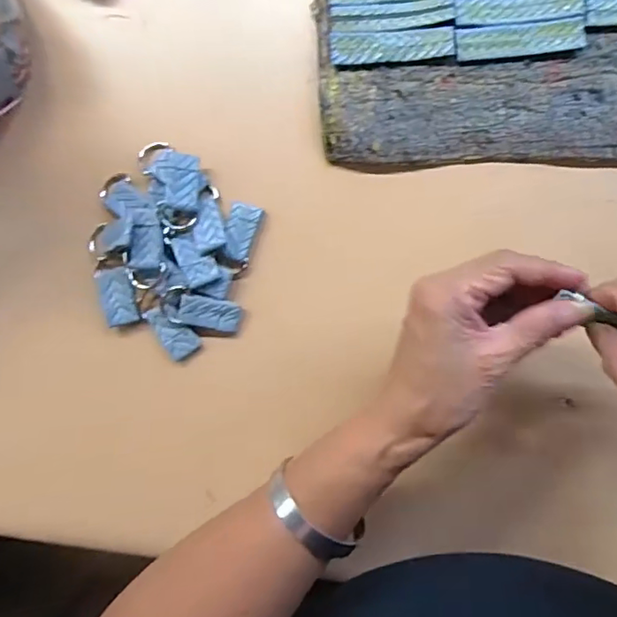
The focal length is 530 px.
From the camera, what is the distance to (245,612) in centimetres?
26.3

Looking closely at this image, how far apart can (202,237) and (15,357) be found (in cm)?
19.0

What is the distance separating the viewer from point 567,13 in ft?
0.957

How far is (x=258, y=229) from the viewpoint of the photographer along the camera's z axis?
344 millimetres

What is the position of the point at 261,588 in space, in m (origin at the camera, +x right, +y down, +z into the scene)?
(-0.019, 0.128, 0.267)

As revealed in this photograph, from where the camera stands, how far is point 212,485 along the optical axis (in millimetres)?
368

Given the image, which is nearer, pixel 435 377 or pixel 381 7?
pixel 435 377

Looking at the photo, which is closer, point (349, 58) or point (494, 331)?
point (494, 331)

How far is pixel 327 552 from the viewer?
0.926 feet

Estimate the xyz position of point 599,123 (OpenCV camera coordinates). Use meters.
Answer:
(0.180, -0.115, 0.299)

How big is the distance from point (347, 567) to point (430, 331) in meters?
0.168

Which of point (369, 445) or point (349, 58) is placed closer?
point (369, 445)

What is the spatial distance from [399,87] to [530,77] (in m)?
0.082

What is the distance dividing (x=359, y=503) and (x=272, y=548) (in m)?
0.046

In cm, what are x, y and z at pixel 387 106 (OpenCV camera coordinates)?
(5.2, -12.9, 32.2)

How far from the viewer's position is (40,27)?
36.5cm

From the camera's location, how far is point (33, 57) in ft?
1.210

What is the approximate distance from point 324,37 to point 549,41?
0.139 m

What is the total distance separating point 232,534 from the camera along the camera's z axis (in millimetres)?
284

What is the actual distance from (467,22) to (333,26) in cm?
8.3

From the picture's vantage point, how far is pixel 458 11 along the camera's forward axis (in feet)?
0.995
